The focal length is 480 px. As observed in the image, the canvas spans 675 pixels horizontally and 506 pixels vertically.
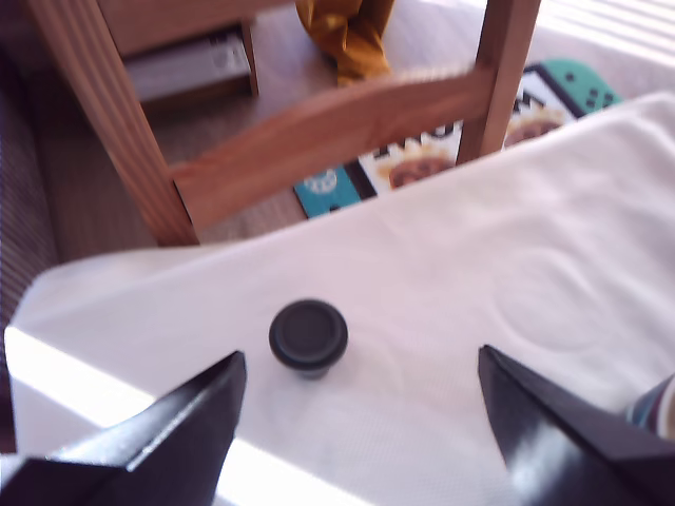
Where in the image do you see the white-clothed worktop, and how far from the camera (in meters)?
[475, 264], 0.294 meters

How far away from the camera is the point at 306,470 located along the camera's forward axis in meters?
0.231

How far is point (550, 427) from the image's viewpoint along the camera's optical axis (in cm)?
9.2

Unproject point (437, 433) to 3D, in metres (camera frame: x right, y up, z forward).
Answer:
(0.048, -0.092, 0.241)

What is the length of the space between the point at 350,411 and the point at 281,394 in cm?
3.7

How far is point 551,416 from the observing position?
91 mm

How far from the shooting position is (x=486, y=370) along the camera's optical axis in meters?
0.123

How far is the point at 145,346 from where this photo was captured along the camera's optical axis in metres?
0.260

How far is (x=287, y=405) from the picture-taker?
0.245 meters

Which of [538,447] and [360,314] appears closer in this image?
[538,447]

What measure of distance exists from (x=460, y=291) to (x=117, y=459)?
231 millimetres

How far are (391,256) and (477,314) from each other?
6.1 cm

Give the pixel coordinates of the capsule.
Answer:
(308,335)

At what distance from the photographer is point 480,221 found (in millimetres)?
311

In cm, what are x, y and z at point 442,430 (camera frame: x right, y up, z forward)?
(5.1, -9.1, 24.2)

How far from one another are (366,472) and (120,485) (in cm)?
17.6

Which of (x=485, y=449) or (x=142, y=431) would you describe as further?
(x=485, y=449)

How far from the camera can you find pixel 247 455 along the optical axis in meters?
0.233
